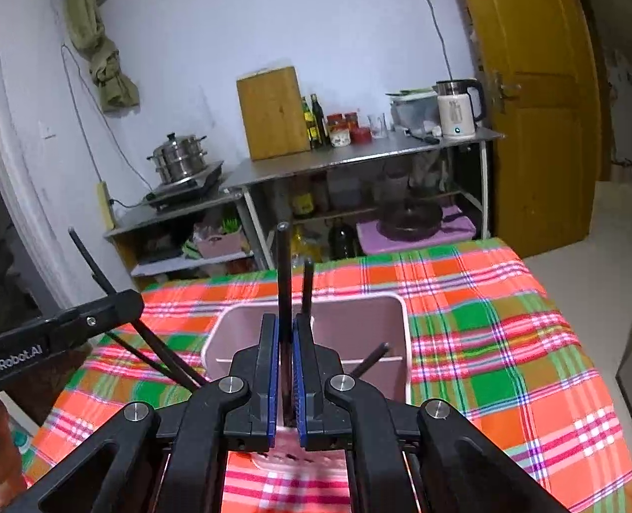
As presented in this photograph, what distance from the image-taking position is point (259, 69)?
1312 millimetres

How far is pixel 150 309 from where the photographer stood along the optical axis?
1.763 feet

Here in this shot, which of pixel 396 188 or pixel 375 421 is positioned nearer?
pixel 375 421

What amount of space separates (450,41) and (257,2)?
1.019 meters

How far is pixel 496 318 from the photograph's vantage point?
329 millimetres

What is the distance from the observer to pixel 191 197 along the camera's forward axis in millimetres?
1194

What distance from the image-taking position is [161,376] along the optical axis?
14.31 inches

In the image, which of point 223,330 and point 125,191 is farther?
point 125,191

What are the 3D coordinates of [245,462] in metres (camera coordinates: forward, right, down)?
(0.250, -0.064, 0.207)

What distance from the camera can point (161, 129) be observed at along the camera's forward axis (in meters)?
1.441

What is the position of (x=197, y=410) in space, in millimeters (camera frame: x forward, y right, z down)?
(66, -29, 39)

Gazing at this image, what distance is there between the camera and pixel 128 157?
55.52 inches

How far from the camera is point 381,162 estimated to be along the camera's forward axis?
4.769 feet

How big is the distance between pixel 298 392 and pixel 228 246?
1257 millimetres

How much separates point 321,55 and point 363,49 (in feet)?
0.695

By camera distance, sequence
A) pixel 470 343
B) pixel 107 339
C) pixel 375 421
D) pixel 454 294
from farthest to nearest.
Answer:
pixel 107 339 → pixel 454 294 → pixel 470 343 → pixel 375 421

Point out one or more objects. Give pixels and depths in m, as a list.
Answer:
- pink divided utensil holder (354, 311): 0.235 m
- black chopstick (282, 270): 0.109 m

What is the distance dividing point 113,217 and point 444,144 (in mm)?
1502
